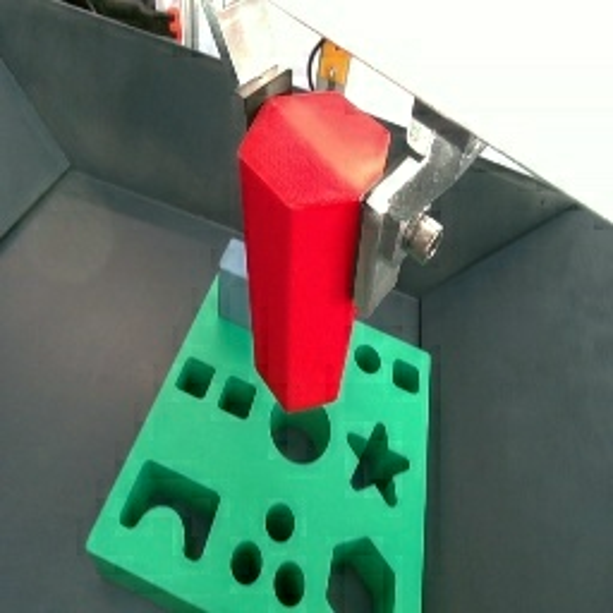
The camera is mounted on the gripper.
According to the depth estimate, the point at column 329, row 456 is 30.9 cm from the camera.
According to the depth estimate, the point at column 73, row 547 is 28.6 cm from the camera.
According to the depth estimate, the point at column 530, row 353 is 35.4 cm from the camera.
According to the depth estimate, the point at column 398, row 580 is 26.9 cm from the camera.
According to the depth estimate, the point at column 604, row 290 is 33.8 cm from the camera.
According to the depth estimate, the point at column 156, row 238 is 46.8 cm from the camera.
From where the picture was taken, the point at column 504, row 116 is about 6.7 cm away.
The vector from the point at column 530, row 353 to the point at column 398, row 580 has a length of 20.7 cm.
